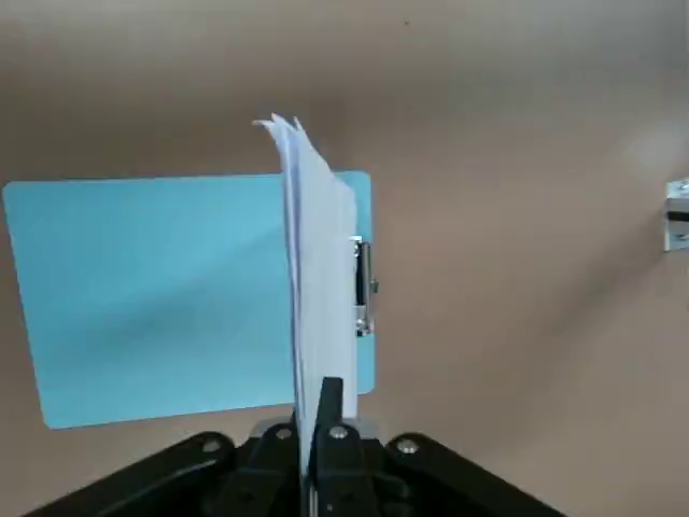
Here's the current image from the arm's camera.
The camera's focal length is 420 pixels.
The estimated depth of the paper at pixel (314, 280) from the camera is 5.6 inches.
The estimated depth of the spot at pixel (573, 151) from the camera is 16.6 inches.
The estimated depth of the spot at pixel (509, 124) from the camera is 16.0 inches.
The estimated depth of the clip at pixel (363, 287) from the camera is 15.7 inches.
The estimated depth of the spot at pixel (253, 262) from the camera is 15.1 inches.
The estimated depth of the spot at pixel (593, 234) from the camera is 17.4 inches.
